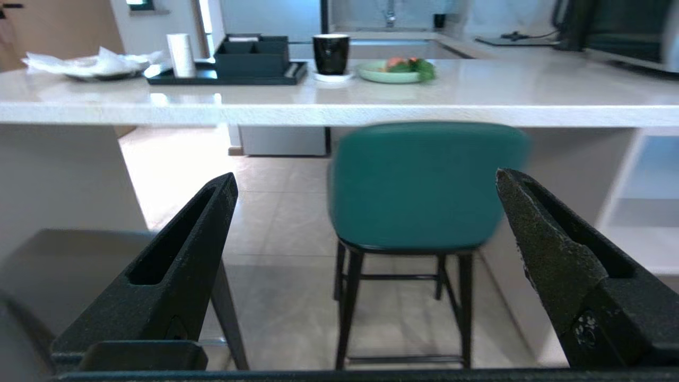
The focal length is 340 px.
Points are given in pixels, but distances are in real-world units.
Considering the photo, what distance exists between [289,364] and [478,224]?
2.467 ft

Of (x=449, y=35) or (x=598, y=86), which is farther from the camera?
(x=449, y=35)

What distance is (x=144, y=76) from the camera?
844mm

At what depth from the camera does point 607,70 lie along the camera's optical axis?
0.905 metres

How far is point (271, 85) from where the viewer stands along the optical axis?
761mm

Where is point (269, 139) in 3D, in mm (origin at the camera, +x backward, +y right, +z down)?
(-2312, -486, -336)

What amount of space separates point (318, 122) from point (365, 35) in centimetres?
181.3

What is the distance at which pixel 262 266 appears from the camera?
1.447m

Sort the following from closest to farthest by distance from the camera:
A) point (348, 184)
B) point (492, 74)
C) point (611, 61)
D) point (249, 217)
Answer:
1. point (348, 184)
2. point (492, 74)
3. point (611, 61)
4. point (249, 217)

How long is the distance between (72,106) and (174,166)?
1.781 metres

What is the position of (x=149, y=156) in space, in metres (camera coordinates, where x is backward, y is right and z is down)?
(-2.451, -1.376, -0.238)

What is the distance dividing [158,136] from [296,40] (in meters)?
1.495

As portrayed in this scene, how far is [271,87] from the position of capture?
2.436 feet

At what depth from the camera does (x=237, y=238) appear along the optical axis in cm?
161.6

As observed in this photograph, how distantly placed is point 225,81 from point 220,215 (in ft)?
2.388

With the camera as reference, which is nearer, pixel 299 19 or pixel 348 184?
pixel 348 184

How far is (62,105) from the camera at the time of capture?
0.633 metres

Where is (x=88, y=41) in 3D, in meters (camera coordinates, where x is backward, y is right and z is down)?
(-2.462, -1.830, -1.067)

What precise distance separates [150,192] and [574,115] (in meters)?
2.098

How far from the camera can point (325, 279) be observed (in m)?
1.382

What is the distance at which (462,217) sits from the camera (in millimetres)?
663

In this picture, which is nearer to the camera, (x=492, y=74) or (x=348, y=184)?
(x=348, y=184)

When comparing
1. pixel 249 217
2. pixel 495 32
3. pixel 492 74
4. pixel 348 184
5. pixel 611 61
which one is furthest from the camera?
pixel 495 32
